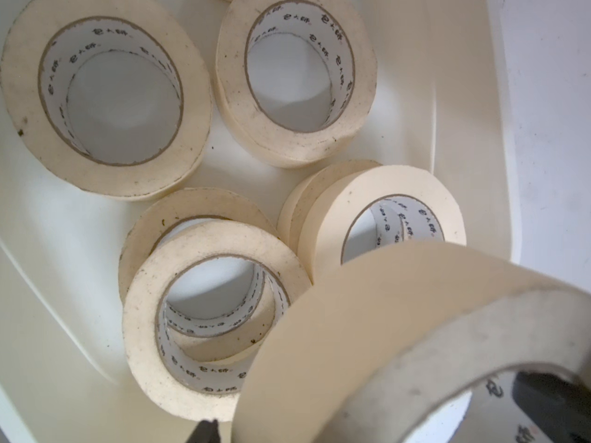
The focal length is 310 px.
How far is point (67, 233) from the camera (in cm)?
22.2
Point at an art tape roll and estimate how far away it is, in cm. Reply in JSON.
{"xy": [80, 20], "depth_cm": 18.0}
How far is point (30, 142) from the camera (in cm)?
18.0
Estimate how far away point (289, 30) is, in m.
0.241
